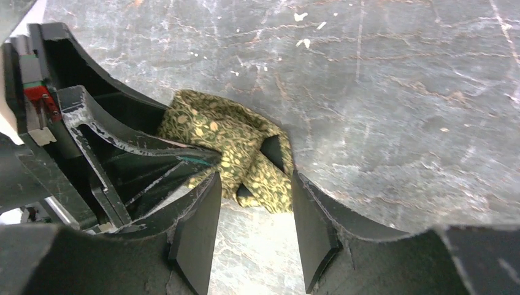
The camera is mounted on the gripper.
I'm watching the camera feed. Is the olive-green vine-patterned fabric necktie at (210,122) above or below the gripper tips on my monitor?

In the shot, the olive-green vine-patterned fabric necktie at (210,122) is above the gripper tips.

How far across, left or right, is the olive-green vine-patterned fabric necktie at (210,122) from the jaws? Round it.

3 cm left, more or less.

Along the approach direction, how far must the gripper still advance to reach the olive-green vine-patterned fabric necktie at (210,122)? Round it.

The olive-green vine-patterned fabric necktie at (210,122): 5 cm.

